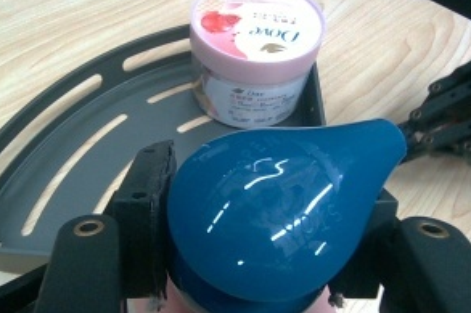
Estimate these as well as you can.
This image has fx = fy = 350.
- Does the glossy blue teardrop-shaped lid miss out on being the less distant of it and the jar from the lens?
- no
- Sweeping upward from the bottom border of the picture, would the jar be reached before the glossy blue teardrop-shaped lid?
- no
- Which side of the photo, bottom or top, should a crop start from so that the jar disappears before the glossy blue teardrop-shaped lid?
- top
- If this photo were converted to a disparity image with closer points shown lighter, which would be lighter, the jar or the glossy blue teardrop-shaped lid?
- the glossy blue teardrop-shaped lid
